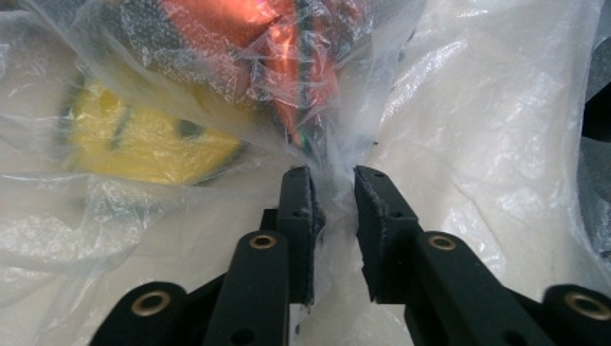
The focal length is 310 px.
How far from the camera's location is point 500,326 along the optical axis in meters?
0.050

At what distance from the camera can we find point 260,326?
50 mm

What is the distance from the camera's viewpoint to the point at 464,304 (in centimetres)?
5.4

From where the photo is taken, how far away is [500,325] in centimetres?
5.0

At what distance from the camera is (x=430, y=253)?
0.066 m

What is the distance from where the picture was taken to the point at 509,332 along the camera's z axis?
0.161ft

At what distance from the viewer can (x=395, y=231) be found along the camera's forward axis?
0.243 ft
